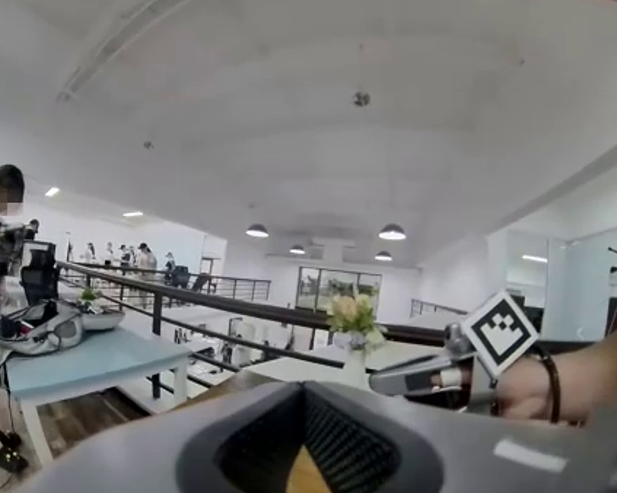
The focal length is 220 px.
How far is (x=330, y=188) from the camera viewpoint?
5069 millimetres

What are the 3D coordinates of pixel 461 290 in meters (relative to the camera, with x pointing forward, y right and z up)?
(3.795, 3.034, -0.800)

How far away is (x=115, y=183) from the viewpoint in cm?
315.5

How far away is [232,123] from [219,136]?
45.1cm

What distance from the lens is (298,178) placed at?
482.4cm

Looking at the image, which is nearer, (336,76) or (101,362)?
(101,362)

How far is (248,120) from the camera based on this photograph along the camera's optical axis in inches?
129.74

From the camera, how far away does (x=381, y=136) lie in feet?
11.060

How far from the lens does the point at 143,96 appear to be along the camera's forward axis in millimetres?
2600

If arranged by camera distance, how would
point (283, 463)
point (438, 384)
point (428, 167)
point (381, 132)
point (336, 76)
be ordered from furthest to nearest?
point (428, 167) > point (381, 132) > point (336, 76) > point (438, 384) > point (283, 463)

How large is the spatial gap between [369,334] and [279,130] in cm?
368.3

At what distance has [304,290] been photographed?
24.239 ft

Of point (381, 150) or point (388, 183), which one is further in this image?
point (388, 183)

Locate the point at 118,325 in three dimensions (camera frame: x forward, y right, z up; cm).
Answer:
(103.1, -118.3, -46.2)

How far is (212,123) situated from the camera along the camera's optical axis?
3.333 metres

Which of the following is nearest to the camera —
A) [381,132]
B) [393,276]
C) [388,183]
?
[381,132]

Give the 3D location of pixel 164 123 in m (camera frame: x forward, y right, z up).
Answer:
(3.194, -2.454, 2.228)

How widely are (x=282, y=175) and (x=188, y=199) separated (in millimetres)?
2226

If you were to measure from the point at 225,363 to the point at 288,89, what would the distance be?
327.9 cm

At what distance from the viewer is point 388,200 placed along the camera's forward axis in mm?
5177

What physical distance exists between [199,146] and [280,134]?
166.2cm

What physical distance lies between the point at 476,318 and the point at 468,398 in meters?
0.092

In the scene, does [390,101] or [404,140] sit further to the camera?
[404,140]
